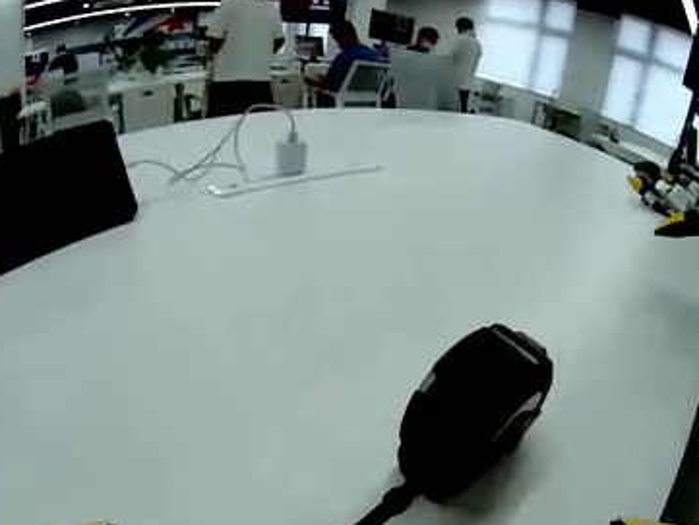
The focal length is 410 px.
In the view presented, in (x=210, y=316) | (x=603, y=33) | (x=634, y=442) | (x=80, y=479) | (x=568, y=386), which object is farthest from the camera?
(x=603, y=33)

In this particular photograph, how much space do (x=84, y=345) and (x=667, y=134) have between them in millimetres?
5619

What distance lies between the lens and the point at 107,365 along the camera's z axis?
0.824ft

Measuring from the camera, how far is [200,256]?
37.7 cm

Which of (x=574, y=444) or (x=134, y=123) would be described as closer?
(x=574, y=444)

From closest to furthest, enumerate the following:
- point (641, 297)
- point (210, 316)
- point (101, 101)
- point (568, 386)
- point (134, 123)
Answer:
1. point (568, 386)
2. point (210, 316)
3. point (641, 297)
4. point (101, 101)
5. point (134, 123)

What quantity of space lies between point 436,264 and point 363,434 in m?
0.21

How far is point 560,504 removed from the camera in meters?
0.18

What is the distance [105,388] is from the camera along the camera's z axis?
0.767 feet

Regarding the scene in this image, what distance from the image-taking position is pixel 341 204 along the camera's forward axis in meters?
0.50

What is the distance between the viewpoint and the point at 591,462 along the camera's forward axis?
20.4cm

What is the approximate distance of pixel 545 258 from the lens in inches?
16.84

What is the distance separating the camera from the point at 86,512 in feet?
0.52

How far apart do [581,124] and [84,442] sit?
209.99 inches

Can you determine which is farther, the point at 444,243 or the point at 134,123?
the point at 134,123

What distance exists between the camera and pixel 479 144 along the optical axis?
88.5 cm

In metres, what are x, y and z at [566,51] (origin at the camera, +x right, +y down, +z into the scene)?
(2.795, -2.986, 4.474)

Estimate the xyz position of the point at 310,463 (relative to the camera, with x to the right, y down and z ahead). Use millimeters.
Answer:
(-23, 108, 204)

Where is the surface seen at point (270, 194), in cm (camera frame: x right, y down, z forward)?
(-10.1, -8.7, 51.2)

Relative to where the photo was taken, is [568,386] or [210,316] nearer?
[568,386]

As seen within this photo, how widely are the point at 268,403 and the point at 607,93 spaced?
568.8 cm

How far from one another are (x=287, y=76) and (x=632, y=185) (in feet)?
10.99

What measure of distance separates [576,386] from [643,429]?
6.5 centimetres
